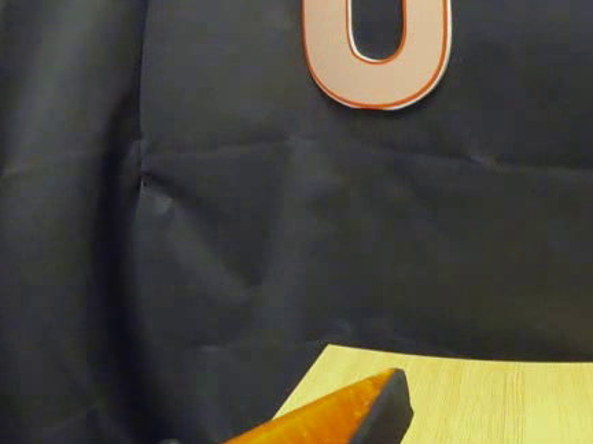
Q: depth from camera for point (573, 67)
Report lengths in cm.
A: 38.0 cm
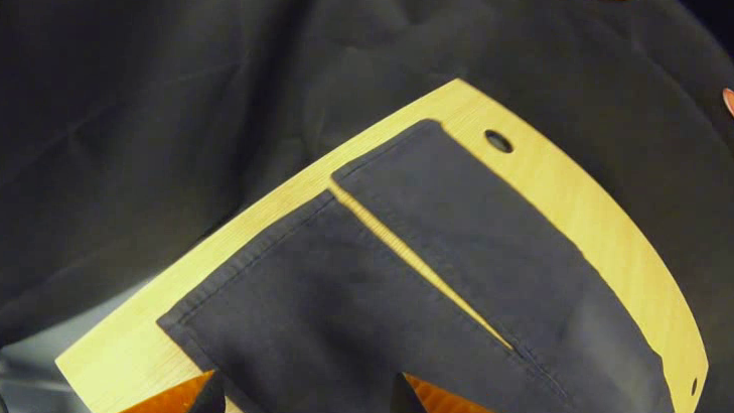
Q: depth from camera for point (582, 193)
Report lengths in cm.
A: 47.3 cm
